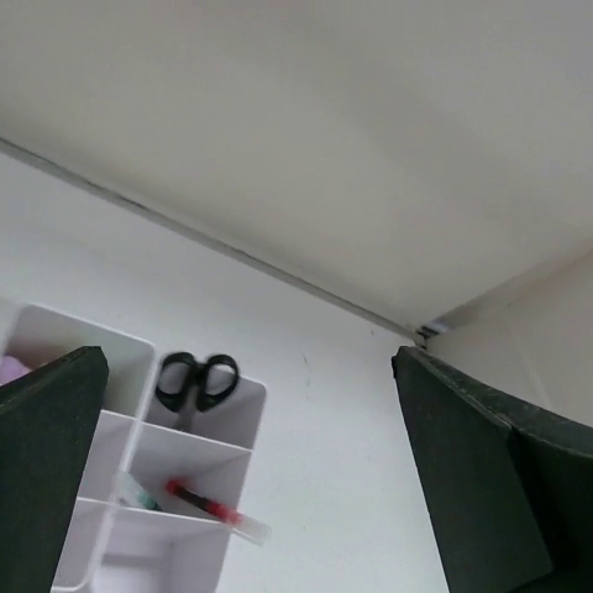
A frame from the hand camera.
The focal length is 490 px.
The white organizer seen at x=140, y=550: how far in front of the fingers, along the direction the hand points?
0.3 inches.
How much do the fingers need to go left or right to get in line with the white organizer seen at x=140, y=550?
1) 3.9 inches left
2) 3.9 inches right
1)
